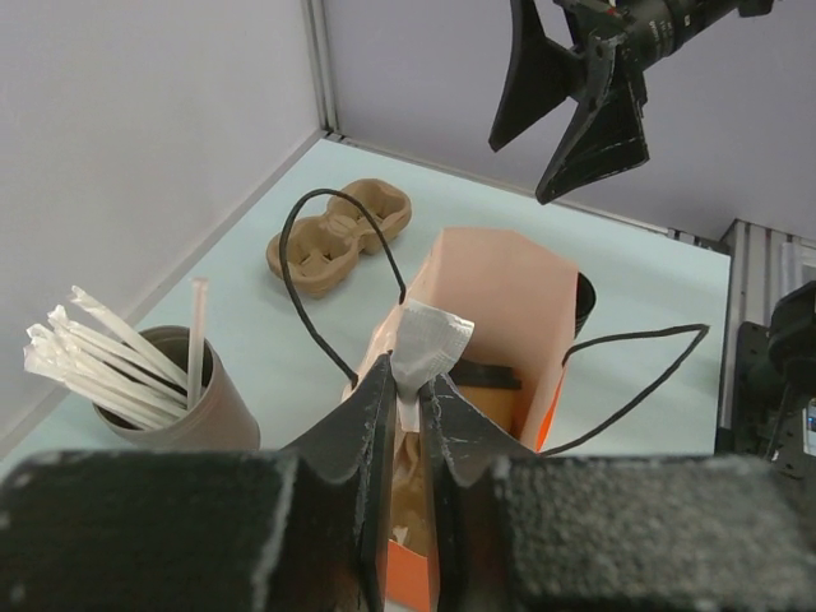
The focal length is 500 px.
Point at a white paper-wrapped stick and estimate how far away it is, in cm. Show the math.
Position in the image: (80, 298)
Endpoints: (73, 291), (186, 382)
Span in the image = √((186 - 73)² + (382 - 291)²) = 145 px
Actual span ≈ 12.7 cm
Depth = focal length × actual span / span in the image = 500 × 12.7 / 145 = 43.8 cm
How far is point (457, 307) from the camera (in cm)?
44.3
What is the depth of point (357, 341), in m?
0.631
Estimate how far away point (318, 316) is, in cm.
65.6
